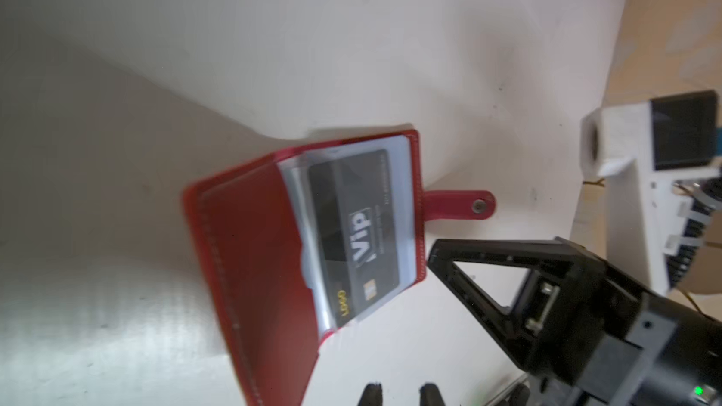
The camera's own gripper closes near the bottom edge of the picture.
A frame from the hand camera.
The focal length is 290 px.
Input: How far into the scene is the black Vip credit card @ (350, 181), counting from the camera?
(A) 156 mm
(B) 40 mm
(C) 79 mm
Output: A
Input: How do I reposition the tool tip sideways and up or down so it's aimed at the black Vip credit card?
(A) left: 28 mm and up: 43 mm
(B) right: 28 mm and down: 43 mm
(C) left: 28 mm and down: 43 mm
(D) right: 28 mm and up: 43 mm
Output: A
